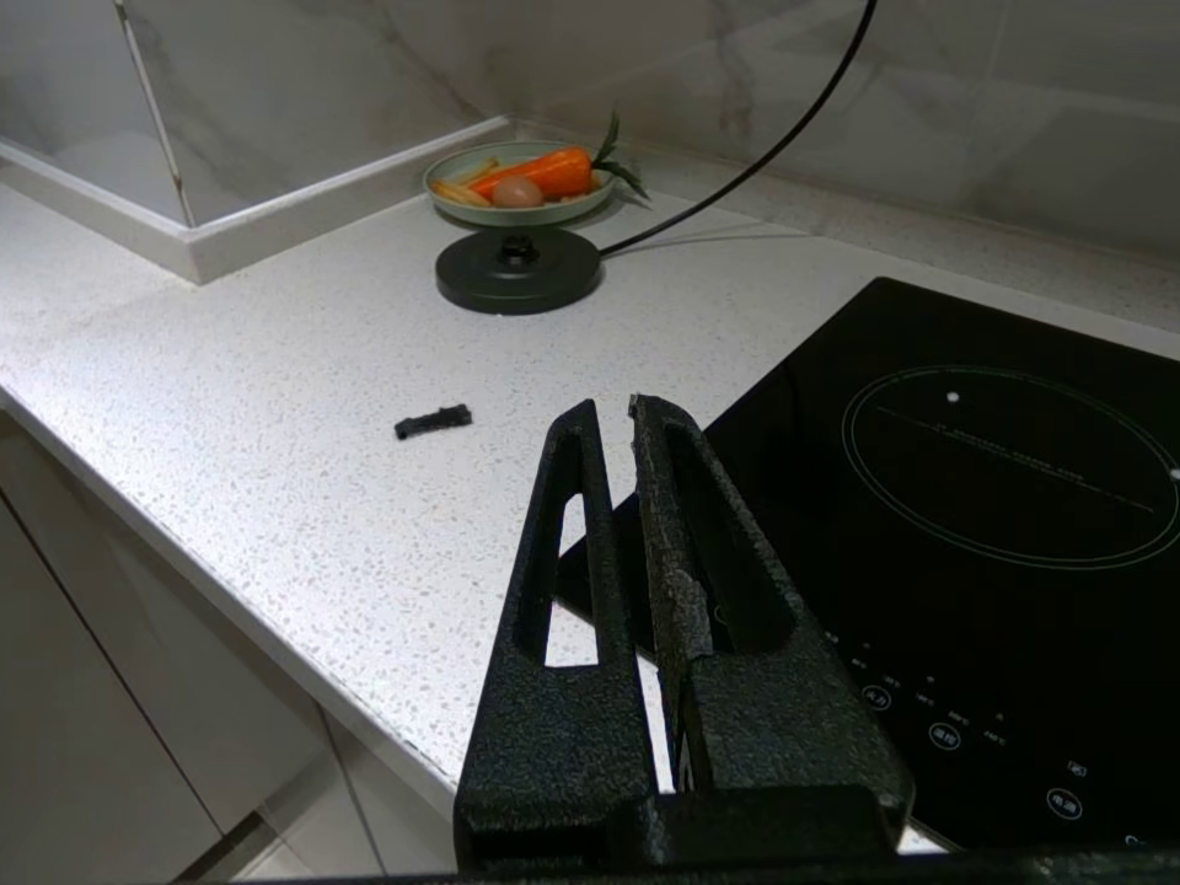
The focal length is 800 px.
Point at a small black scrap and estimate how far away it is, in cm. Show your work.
Pixel: (434, 422)
Opposite edges: (393, 430), (470, 413)
Size in the image = √((470 - 393)² + (430 - 413)²) = 79 px
Physical size ≈ 5.1 cm
Distance = focal length · physical size / size in the image = 800 · 5.1 / 79 = 51.6 cm
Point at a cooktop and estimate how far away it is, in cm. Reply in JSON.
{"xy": [1006, 554], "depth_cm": 41.2}
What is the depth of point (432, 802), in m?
0.356
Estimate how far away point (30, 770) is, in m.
0.783
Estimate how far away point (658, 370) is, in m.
0.562
